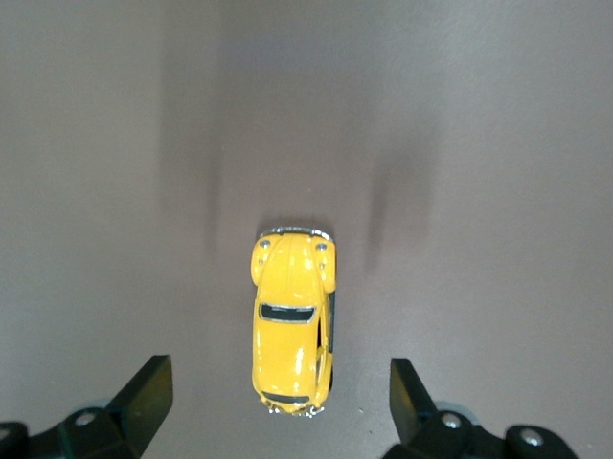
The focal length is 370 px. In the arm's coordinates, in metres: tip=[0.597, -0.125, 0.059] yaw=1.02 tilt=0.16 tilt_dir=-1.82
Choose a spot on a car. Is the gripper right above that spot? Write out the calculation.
Car: at (291, 323)
Where the gripper would land: (295, 337)
Offset right in the picture: about -0.002 m
Offset up in the picture: about 0.007 m
Picture right, in the arm's axes = (cos(yaw), sin(yaw)) = (cos(1.02), sin(1.02)) = (0.523, 0.852)
Picture up, in the arm's axes = (-sin(yaw), cos(yaw)) = (-0.852, 0.523)
Move = offset right * picture right + offset up * picture up = -0.002 * (0.523, 0.852) + 0.007 * (-0.852, 0.523) = (-0.007, 0.002) m
New position = tip + move = (0.597, -0.125) + (-0.007, 0.002) = (0.590, -0.123) m
Distance to move = sqrt((-0.007)^2 + 0.002^2) = 0.007 m
Lined up (within 0.02 m)? 0.007 < 0.02, so yes
